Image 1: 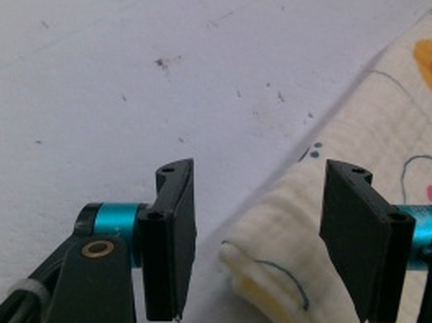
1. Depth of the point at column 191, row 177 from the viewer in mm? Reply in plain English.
The photo places the point at column 191, row 177 at a depth of 95 mm.
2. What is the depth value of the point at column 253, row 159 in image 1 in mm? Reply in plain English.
The point at column 253, row 159 in image 1 has a depth from the camera of 152 mm.
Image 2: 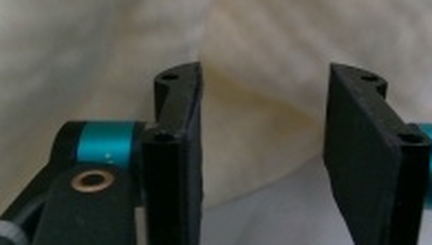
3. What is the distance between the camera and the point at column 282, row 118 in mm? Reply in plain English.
Looking through the camera, the point at column 282, row 118 is about 149 mm away.
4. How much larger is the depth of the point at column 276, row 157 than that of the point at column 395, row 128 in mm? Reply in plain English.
The difference in camera distance, the point at column 276, row 157 minus the point at column 395, row 128, is 60 mm.
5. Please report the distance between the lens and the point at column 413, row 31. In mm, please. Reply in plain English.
The photo places the point at column 413, row 31 at a depth of 145 mm.
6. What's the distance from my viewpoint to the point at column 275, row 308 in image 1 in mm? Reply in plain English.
The camera is separated from the point at column 275, row 308 in image 1 by 106 mm.
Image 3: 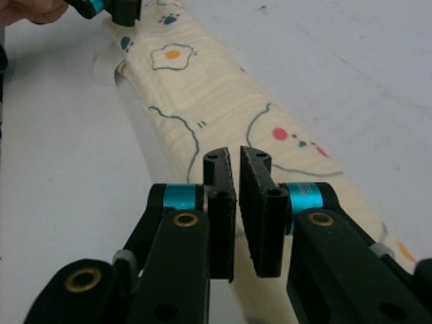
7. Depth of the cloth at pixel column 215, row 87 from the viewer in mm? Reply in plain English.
The distance from the camera to the cloth at pixel column 215, row 87 comes out to 184 mm.
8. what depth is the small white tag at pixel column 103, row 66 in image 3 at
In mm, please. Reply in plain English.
Relative to the camera, the small white tag at pixel column 103, row 66 in image 3 sits at a depth of 266 mm.
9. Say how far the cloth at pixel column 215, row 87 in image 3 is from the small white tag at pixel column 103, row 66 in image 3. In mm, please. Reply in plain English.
The distance of the cloth at pixel column 215, row 87 in image 3 from the small white tag at pixel column 103, row 66 in image 3 is about 139 mm.
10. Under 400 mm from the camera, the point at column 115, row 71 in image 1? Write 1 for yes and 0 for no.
1
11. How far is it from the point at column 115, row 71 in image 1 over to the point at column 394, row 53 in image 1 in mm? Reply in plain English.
The segment joining the point at column 115, row 71 in image 1 and the point at column 394, row 53 in image 1 has a length of 136 mm.
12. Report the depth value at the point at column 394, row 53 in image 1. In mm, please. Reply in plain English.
By my estimate, the point at column 394, row 53 in image 1 is 176 mm from the camera.
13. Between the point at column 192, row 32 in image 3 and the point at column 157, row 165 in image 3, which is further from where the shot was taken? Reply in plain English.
Given the point at column 157, row 165 in image 3 and the point at column 192, row 32 in image 3, the farther one from the lens is the point at column 192, row 32 in image 3.
